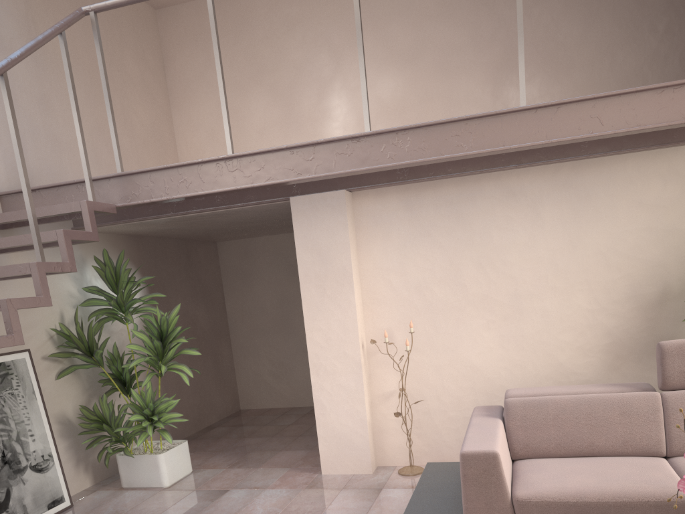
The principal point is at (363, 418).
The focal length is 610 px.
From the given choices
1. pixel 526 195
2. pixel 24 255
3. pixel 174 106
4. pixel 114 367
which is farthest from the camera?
pixel 174 106

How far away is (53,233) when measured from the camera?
3.50 metres

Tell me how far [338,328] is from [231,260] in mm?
3360

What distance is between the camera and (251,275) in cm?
713

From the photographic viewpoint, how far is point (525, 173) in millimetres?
3978

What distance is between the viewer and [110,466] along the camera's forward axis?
518cm

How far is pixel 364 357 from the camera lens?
4446mm

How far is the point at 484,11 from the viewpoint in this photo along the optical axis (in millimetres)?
5397

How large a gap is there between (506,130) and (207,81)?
412 centimetres

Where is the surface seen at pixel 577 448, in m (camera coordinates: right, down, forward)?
(1.13, 0.15, 3.20)

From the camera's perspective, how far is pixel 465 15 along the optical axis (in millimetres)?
5441

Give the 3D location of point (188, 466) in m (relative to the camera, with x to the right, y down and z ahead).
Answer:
(-1.44, 0.39, 4.99)

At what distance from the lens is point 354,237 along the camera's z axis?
4299 millimetres

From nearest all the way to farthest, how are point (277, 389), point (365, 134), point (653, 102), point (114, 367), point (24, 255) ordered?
point (653, 102)
point (365, 134)
point (24, 255)
point (114, 367)
point (277, 389)

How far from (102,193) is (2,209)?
81 cm

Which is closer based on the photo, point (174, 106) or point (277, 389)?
point (174, 106)

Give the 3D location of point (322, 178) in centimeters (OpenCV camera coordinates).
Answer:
(-24, -144, 362)

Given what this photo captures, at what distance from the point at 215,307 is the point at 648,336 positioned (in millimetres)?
4771

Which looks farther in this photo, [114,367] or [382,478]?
[114,367]

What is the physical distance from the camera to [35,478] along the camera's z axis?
417 cm

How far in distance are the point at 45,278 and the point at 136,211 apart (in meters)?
1.59

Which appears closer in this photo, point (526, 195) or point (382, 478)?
point (526, 195)

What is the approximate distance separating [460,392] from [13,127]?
3.13 m
